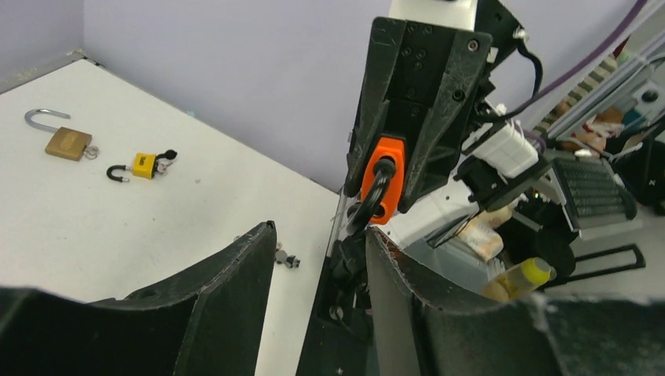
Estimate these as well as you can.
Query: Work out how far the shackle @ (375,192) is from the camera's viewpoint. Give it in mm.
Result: About 145 mm
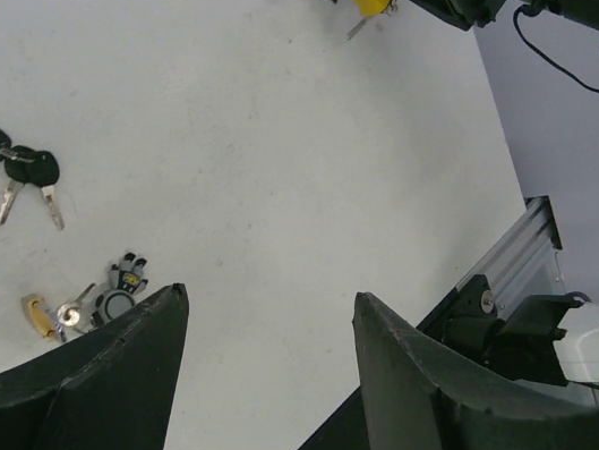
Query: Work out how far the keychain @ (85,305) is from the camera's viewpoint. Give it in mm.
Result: About 341 mm
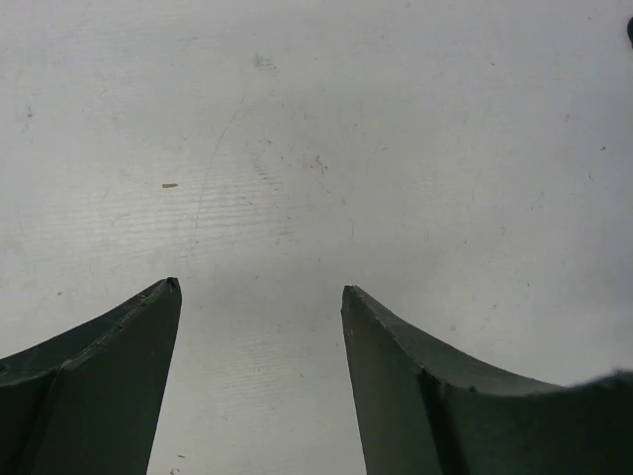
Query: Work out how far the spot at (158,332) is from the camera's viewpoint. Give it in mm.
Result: About 122 mm
